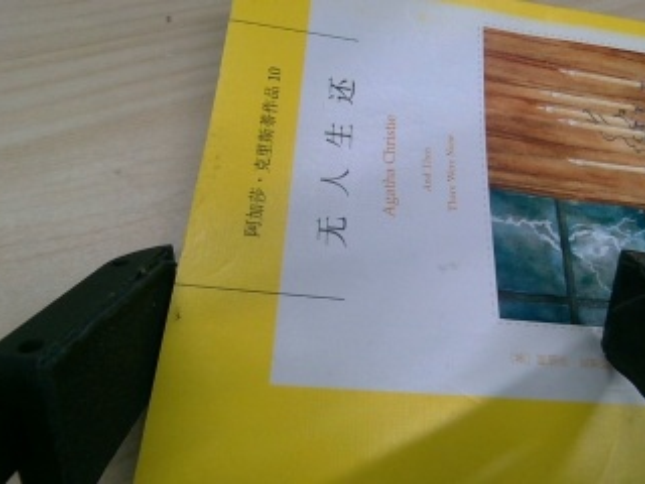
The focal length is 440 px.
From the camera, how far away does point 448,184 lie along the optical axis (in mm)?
96

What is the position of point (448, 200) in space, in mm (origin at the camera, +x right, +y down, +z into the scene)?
(28, -9, 94)

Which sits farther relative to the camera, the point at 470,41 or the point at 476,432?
the point at 470,41

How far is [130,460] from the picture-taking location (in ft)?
0.264

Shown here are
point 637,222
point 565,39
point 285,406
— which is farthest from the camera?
point 565,39

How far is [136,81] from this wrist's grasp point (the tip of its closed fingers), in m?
0.088

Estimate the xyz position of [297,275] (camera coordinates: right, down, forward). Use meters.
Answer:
(-0.005, 0.007, 0.086)

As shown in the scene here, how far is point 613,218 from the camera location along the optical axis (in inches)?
3.86

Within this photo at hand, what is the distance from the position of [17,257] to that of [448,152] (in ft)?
0.330

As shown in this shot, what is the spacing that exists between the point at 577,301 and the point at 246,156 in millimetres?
77

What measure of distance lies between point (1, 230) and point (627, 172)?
0.489ft

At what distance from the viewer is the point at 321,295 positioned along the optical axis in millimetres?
85

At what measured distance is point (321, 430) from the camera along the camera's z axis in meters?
0.077

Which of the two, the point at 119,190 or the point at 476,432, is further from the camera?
the point at 119,190

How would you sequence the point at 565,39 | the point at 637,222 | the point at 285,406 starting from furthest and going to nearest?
1. the point at 565,39
2. the point at 637,222
3. the point at 285,406

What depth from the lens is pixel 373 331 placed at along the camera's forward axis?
83 millimetres

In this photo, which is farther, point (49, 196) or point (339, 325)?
point (49, 196)

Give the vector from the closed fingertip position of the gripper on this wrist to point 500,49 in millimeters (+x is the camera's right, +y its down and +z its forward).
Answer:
(30, -59, 1)

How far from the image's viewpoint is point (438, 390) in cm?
8.1

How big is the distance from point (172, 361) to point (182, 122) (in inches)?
2.76

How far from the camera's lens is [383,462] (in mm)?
76

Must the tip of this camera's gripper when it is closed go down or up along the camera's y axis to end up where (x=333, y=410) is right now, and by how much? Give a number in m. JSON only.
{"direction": "down", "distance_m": 0.023}

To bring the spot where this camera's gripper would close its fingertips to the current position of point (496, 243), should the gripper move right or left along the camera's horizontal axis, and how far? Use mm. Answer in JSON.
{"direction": "right", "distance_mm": 20}

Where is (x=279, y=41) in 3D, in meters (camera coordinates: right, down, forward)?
(-0.010, -0.049, 0.107)

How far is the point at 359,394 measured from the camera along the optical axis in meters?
0.079

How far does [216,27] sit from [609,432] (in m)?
0.147
